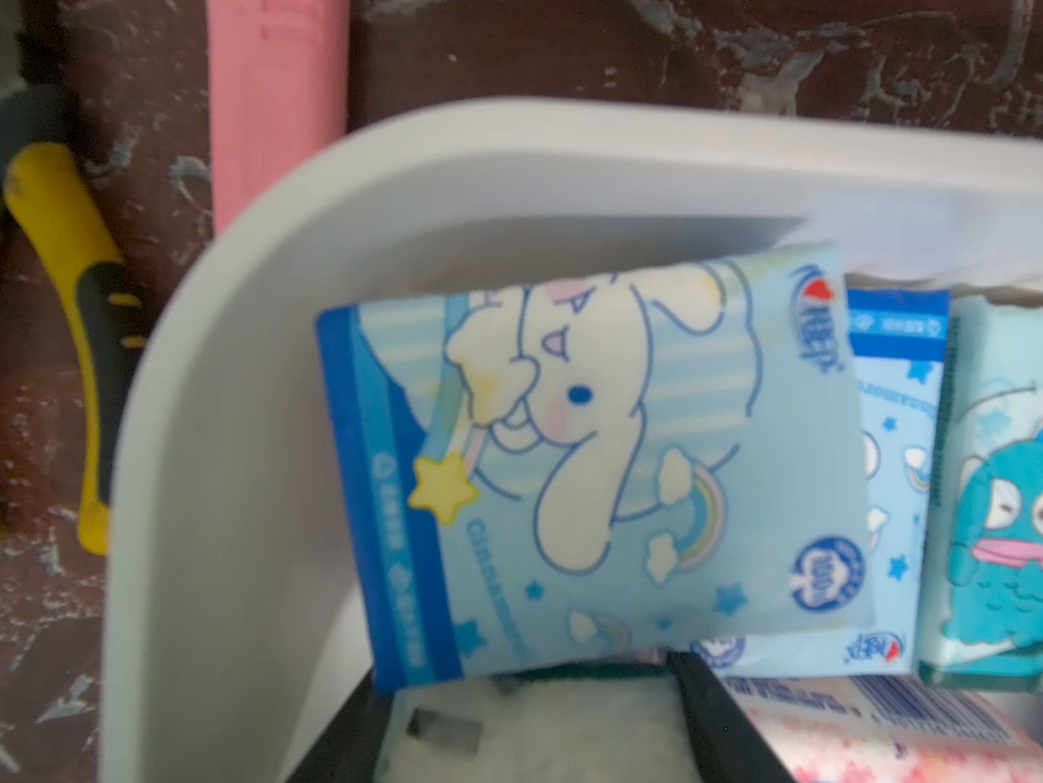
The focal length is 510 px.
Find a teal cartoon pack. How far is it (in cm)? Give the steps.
Location: (604, 483)
Opposite edges: (345, 501), (861, 428)
Apparent size = sqrt((861 - 345)^2 + (501 - 428)^2) = 521 px
Actual size: about 7.0 cm
Depth = focal length * actual size / apparent size = 510 * 7.0 / 521 = 6.9 cm
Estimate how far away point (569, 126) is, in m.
0.061
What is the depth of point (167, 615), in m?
0.065
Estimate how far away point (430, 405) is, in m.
0.067
